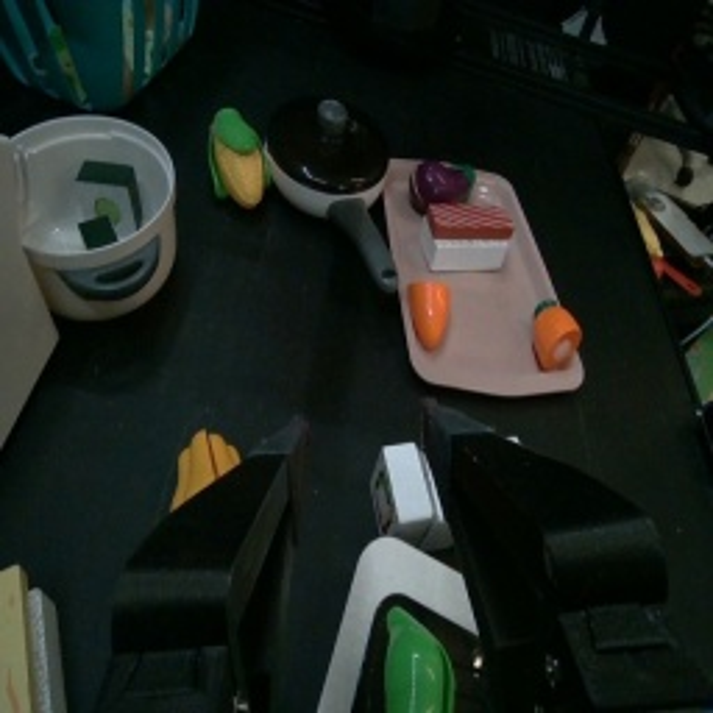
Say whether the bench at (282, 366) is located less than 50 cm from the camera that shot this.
Yes.

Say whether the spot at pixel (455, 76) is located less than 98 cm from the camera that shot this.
Yes.

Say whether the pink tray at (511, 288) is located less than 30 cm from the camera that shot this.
No.

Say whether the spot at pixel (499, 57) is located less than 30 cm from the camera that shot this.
No.

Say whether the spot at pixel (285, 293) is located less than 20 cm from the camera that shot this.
No.

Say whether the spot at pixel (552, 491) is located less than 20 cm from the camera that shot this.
Yes.

